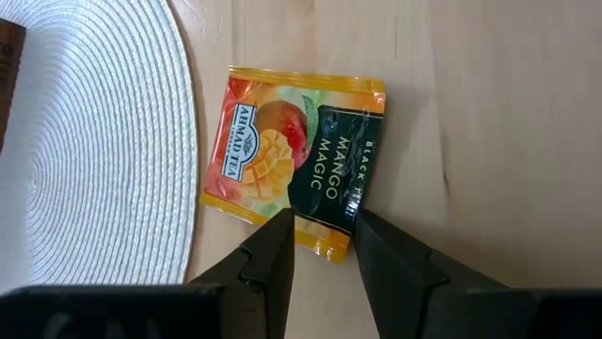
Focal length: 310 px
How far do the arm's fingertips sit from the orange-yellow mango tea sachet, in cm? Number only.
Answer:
2.8
